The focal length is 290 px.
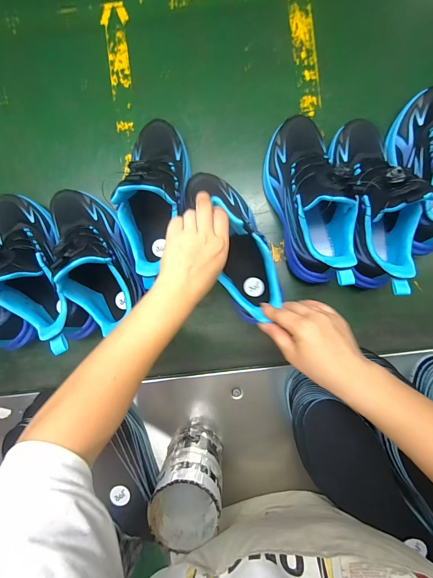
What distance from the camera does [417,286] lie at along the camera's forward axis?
458 mm

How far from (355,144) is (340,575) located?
0.47m

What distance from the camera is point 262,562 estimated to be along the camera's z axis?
0.20 m

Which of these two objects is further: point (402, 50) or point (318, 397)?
point (402, 50)

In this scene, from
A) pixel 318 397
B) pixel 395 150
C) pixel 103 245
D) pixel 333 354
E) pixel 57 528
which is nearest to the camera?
pixel 57 528

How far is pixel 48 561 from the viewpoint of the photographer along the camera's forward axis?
0.18m

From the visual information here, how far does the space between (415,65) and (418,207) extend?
0.28m

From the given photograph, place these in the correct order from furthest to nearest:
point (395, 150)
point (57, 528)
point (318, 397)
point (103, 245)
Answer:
point (395, 150)
point (103, 245)
point (318, 397)
point (57, 528)

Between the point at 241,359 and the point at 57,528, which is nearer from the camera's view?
the point at 57,528

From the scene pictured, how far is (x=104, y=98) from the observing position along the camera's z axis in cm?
47.6

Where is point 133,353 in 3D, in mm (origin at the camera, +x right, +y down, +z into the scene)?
(-77, 60, 269)

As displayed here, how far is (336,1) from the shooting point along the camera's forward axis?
46.4cm

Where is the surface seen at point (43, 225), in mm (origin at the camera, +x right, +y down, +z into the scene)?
(-260, -95, 434)

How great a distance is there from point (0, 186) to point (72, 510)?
48.4cm

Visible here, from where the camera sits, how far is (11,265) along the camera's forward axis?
34.3cm

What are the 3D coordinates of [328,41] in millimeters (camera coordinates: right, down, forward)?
(180, -398, 464)

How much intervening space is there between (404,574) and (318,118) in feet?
1.77

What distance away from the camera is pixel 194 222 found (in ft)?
1.00

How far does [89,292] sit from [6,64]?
0.42 meters

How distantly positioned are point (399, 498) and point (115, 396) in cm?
31.7

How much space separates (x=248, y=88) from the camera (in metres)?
0.47

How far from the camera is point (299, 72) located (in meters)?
0.47

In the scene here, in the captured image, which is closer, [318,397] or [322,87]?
[318,397]
